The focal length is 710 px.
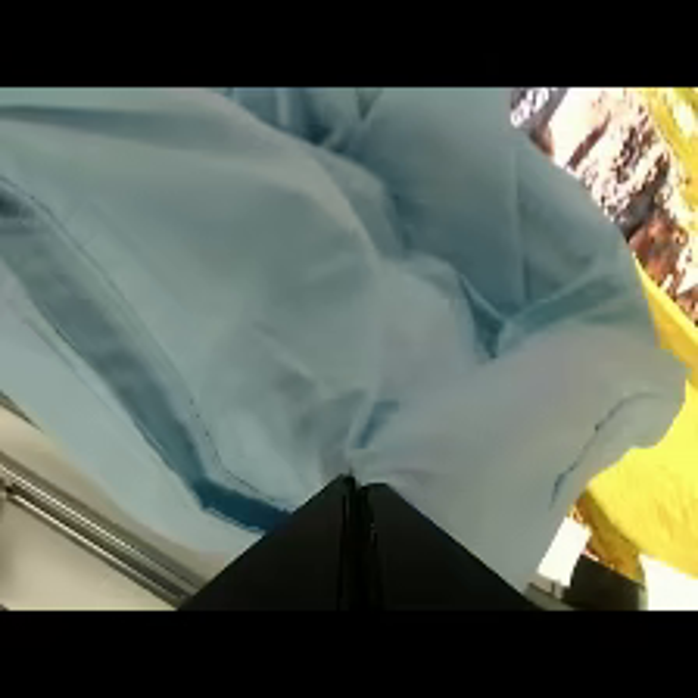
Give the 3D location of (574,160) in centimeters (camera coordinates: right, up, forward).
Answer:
(18.9, 16.0, 50.4)

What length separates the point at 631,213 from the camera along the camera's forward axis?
19.34 inches

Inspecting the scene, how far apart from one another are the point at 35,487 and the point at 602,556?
450 mm

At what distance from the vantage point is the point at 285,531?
13.3cm

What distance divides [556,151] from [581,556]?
0.938 ft

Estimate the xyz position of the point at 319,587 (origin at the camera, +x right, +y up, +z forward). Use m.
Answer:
(0.002, -0.031, 0.111)

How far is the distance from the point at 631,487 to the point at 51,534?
18.29 inches

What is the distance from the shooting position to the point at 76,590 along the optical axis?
61.2 cm

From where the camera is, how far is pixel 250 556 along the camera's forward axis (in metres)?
0.122

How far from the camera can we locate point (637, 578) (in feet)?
1.596

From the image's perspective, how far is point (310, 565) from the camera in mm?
118

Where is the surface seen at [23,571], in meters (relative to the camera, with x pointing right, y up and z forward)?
(-0.247, -0.161, 0.626)

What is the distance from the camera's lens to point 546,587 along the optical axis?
50.3cm

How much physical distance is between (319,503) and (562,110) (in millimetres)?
459

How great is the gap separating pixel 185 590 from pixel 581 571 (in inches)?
12.03

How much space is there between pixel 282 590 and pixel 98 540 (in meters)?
0.537

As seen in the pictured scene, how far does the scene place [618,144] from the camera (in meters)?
0.496

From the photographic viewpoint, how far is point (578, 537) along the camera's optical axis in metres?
0.497
